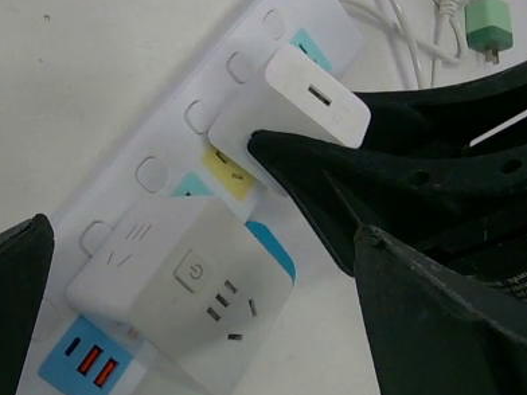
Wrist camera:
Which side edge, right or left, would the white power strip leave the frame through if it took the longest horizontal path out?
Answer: Right.
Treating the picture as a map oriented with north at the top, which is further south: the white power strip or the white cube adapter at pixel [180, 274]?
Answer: The white cube adapter.
